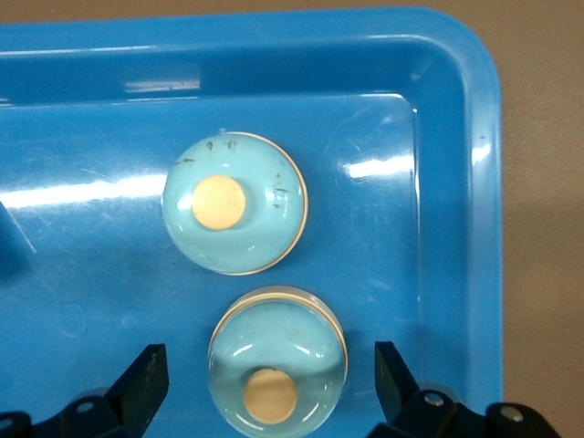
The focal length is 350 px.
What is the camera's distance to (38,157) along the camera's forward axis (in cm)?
17.4

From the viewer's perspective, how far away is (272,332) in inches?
5.45

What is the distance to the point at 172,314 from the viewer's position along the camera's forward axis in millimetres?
173

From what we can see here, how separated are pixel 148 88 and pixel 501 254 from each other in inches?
6.65

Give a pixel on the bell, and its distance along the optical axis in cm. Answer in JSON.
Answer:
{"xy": [279, 362], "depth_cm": 13.3}

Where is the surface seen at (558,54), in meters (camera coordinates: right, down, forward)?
(0.125, -0.078, 0.165)

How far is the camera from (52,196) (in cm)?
17.4

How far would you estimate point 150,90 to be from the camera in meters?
0.164

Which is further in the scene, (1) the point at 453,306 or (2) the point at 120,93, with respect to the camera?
(2) the point at 120,93

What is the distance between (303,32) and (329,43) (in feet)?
0.037

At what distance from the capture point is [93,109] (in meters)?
0.172

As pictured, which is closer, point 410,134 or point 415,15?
point 415,15

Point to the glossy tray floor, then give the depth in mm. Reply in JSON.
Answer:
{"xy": [439, 137], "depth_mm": 152}

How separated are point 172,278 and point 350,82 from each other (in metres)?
0.126

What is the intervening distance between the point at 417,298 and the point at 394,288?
1.2 centimetres

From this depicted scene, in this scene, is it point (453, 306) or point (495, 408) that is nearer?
point (495, 408)

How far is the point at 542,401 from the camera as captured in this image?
6.63 inches

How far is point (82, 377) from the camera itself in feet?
0.578

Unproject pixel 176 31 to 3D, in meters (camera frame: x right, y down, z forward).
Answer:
(-0.047, -0.075, 0.140)
